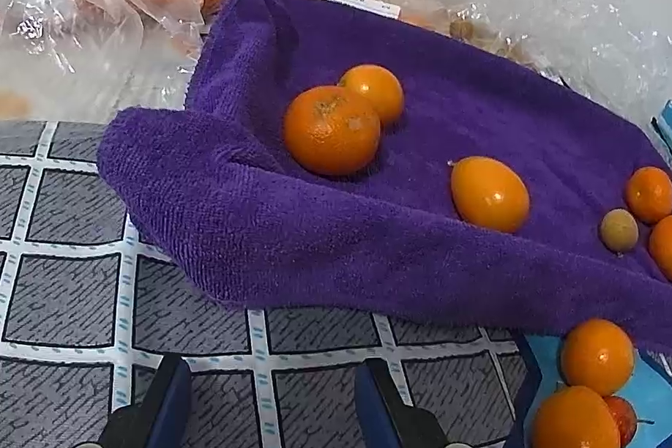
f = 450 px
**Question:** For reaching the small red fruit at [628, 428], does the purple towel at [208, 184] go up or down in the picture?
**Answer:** down

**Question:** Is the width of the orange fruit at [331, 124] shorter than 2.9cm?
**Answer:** nope

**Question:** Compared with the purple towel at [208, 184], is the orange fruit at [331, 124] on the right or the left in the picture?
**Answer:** right

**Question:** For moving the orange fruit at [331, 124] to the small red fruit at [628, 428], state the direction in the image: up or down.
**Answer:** down

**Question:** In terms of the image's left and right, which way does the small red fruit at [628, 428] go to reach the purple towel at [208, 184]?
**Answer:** left

